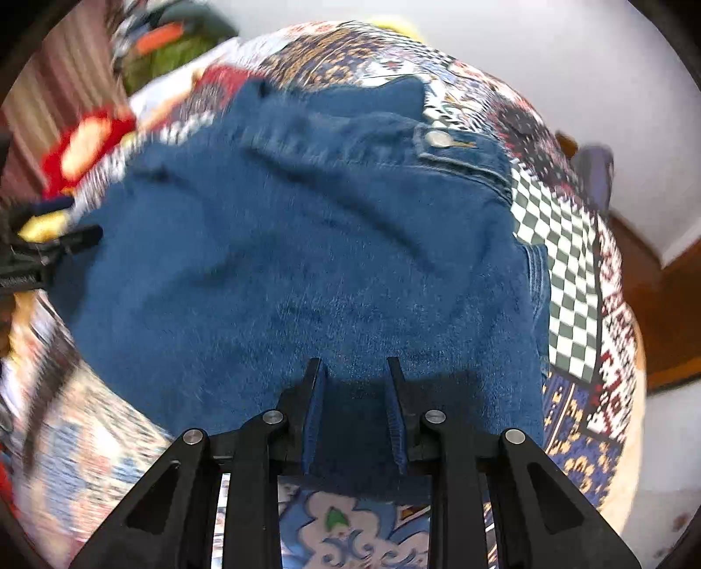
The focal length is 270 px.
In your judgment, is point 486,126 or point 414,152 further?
point 486,126

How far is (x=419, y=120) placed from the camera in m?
0.164

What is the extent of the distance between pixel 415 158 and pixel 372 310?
4.06 inches

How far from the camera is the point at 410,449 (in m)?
0.068

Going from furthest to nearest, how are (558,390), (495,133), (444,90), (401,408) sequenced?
1. (444,90)
2. (495,133)
3. (558,390)
4. (401,408)

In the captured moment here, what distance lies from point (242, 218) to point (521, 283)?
6.87 inches

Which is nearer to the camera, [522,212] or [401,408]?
[401,408]

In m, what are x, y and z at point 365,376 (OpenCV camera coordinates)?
(0.006, 0.039, 0.125)

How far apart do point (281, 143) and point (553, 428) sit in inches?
10.58

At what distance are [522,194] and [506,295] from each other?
146mm

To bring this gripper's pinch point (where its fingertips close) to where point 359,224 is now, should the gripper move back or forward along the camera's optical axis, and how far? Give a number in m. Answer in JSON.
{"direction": "forward", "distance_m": 0.022}

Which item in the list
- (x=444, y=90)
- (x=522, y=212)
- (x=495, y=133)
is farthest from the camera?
(x=444, y=90)

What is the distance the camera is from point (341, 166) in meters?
0.154

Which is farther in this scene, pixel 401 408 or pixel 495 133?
pixel 495 133

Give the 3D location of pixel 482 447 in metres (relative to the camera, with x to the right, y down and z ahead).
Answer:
(0.038, 0.045, 0.064)

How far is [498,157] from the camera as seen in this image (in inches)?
6.08

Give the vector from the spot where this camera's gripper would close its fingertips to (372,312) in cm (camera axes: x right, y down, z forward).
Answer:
(0.8, -2.8, 0.8)

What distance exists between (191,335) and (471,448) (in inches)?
5.42

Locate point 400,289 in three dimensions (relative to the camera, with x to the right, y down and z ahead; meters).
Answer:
(0.025, -0.003, 0.141)

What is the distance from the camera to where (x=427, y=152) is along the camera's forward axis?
0.500 ft

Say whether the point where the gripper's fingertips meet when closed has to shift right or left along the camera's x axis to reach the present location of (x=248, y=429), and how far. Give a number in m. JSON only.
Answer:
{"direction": "left", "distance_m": 0.032}

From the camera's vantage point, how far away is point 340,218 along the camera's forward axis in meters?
0.152

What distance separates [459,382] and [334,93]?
0.776ft

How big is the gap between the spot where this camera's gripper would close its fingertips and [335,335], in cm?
2.0

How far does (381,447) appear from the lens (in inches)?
4.43

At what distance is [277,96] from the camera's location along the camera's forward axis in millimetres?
181

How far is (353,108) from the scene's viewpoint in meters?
0.175
